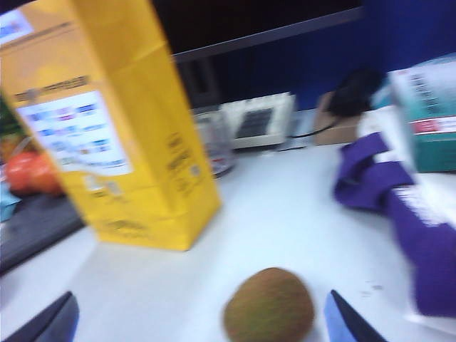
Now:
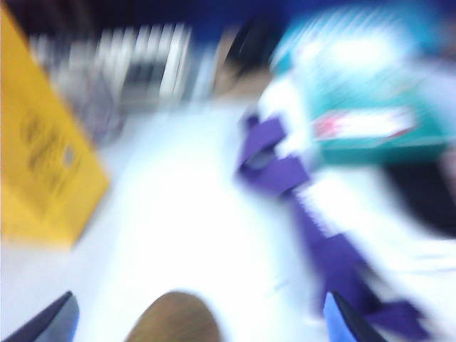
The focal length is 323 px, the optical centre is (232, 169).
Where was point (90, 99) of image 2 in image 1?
[212, 139]
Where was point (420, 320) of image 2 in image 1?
out of view
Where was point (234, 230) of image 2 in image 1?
[333, 239]
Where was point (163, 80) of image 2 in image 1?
[270, 127]
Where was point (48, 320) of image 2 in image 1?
on the gripper
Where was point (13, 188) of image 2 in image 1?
[156, 181]
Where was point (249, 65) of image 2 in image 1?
[348, 112]
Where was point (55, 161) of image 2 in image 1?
[185, 169]
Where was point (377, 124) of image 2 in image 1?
out of view
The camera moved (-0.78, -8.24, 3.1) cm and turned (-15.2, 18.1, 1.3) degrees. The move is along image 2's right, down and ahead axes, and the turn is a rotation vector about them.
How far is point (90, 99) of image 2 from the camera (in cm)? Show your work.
In image 1: (212, 139)
Lens distortion: small
Without the rotation = (212, 139) rotated by (15.2, -18.1, -1.3) degrees = (96, 43)
Shift in y = 43 - 99 = -56 px
Pixels from centre = 43 - 169 = -126 px
Depth = (focal length * move down - pixels from centre * move ahead) / shift = (323 * (-8.24) - (-126) * 3.1) / (-56) = (-2661.52 - (-390.6)) / (-56) = -2270.92 / (-56) = 40.6 cm
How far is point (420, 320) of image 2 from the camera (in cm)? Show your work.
In image 1: out of view, so can't triangulate
Depth: about 21.4 cm
